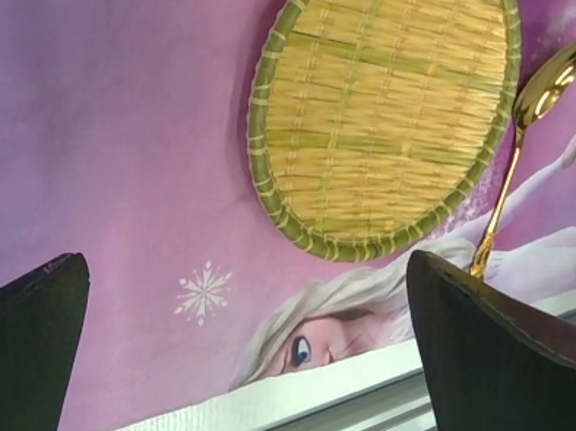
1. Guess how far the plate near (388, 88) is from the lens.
12.1in
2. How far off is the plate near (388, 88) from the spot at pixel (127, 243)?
6.2in
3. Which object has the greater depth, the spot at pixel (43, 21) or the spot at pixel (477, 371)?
the spot at pixel (43, 21)
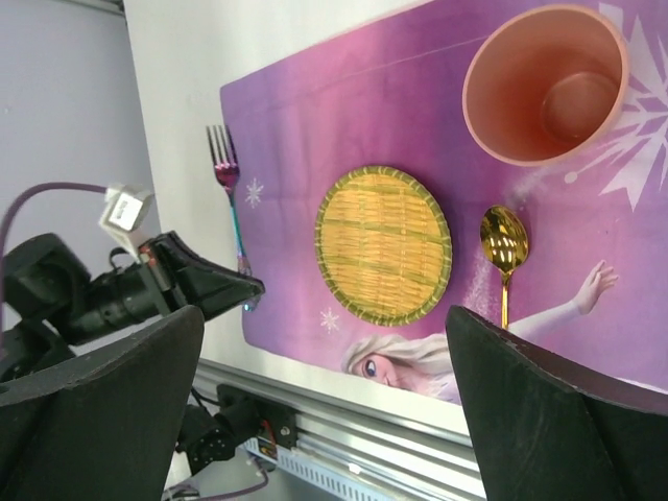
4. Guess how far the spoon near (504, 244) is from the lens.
14.2in
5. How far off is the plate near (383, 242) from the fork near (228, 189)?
11.4in
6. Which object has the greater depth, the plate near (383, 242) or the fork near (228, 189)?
the fork
